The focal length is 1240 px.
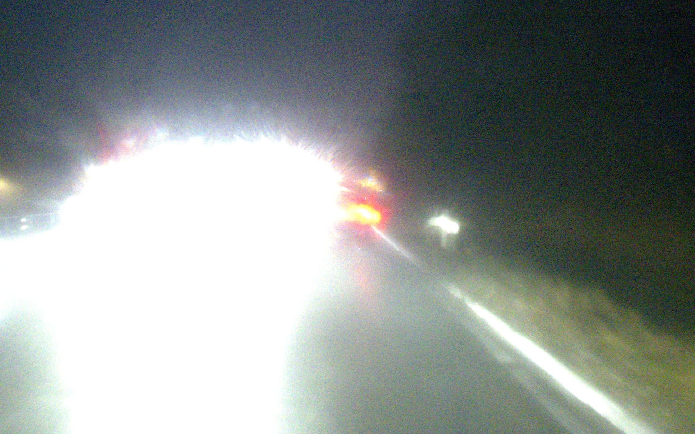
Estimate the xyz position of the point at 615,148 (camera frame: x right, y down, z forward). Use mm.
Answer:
(8077, -1898, 37014)

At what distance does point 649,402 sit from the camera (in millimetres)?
7748

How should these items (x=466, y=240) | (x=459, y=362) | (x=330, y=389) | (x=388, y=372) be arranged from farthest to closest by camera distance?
(x=466, y=240), (x=459, y=362), (x=388, y=372), (x=330, y=389)

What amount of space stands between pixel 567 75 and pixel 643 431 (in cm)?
2951

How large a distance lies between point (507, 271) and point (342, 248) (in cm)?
1098

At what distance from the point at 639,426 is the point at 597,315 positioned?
405 centimetres

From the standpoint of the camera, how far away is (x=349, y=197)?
2862 centimetres

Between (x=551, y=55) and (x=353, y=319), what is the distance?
24868 millimetres

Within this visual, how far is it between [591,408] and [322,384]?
2.02m

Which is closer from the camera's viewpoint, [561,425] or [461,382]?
[561,425]

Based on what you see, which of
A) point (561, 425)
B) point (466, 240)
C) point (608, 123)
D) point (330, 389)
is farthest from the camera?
point (608, 123)

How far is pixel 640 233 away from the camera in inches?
1076

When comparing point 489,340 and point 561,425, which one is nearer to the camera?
point 561,425

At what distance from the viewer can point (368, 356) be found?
427 inches

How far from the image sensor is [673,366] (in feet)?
27.9

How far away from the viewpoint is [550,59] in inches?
1466

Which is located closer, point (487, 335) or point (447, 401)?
point (447, 401)

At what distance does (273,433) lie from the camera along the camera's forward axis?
760 cm

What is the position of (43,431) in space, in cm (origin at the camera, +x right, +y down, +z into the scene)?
(-179, 129, 736)

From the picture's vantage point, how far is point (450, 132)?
6832cm

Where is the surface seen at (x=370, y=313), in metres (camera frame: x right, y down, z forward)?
(0.30, 1.20, 14.81)

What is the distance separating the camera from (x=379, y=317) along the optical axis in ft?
45.6

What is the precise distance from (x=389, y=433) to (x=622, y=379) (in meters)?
1.92
